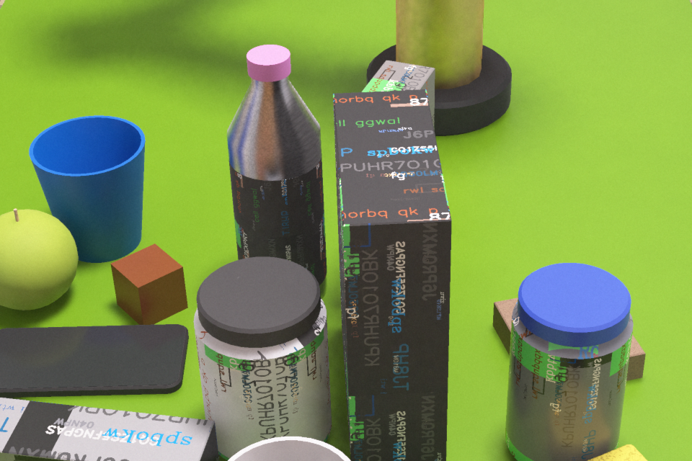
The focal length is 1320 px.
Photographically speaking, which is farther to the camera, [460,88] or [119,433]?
[460,88]

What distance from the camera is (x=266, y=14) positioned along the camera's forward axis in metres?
1.420

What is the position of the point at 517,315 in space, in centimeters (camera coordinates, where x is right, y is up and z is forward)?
(10.6, -5.3, 82.0)

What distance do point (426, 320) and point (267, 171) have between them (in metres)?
0.196

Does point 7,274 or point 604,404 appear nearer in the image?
point 604,404

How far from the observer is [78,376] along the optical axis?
939 millimetres

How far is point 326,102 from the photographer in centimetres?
126.3

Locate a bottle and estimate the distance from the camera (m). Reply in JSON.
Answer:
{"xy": [277, 168], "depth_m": 0.927}

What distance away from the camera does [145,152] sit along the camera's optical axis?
119.8cm

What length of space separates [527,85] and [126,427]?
595mm

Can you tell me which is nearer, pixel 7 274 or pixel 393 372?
pixel 393 372

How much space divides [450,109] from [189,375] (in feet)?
1.246

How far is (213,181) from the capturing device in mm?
1156

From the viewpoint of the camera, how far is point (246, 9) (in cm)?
143.3

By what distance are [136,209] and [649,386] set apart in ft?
1.374

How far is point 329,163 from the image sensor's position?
3.854 ft

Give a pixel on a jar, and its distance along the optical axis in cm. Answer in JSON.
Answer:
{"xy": [263, 353], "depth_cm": 80.8}

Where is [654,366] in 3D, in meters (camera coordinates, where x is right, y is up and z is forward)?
(0.220, -0.097, 0.942)

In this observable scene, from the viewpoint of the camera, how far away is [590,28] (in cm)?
137.3
